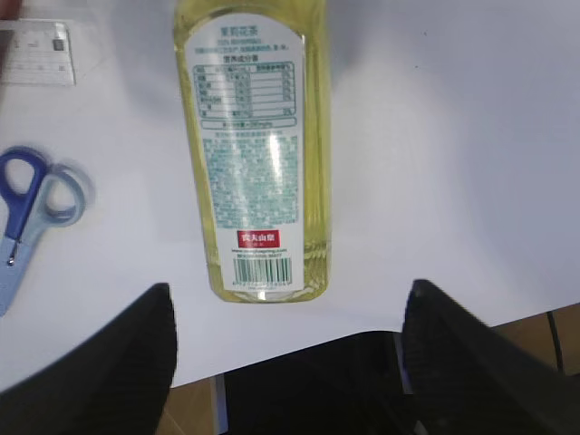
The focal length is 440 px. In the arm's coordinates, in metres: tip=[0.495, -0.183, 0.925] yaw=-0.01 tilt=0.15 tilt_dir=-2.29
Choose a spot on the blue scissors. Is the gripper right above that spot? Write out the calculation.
Blue scissors: pixel (28, 198)
Going straight down, the gripper lands at: (302, 173)
Error right in the picture ~ -0.159 m
Error up in the picture ~ -0.049 m
Picture right, in the arm's axes = (cos(yaw), sin(yaw)) = (cos(-0.01), sin(-0.01)) = (1.000, -0.010)
Picture up, in the arm's axes = (-sin(yaw), cos(yaw)) = (0.010, 1.000)
Move = error right * picture right + error up * picture up = -0.159 * (1.000, -0.010) + (-0.049) * (0.010, 1.000) = (-0.159, -0.047) m
Goal = tip + move = (0.495, -0.183) + (-0.159, -0.047) = (0.336, -0.230) m
Length of the move = sqrt((-0.159)**2 + (-0.047)**2) = 0.166 m
Lined up (within 0.02 m)? 0.166 >= 0.02, so no
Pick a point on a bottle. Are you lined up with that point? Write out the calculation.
Bottle: pixel (253, 144)
Going straight down, the gripper lands at: (302, 173)
Error right in the picture ~ -0.020 m
Error up in the picture ~ 0.013 m
Picture right, in the arm's axes = (cos(yaw), sin(yaw)) = (cos(-0.01), sin(-0.01)) = (1.000, -0.010)
Picture up, in the arm's axes = (-sin(yaw), cos(yaw)) = (0.010, 1.000)
Move = error right * picture right + error up * picture up = -0.020 * (1.000, -0.010) + 0.013 * (0.010, 1.000) = (-0.020, 0.013) m
Goal = tip + move = (0.495, -0.183) + (-0.020, 0.013) = (0.475, -0.170) m
Length of the move = sqrt((-0.020)**2 + 0.013**2) = 0.024 m
Lined up (within 0.02 m)? 0.024 >= 0.02, so no
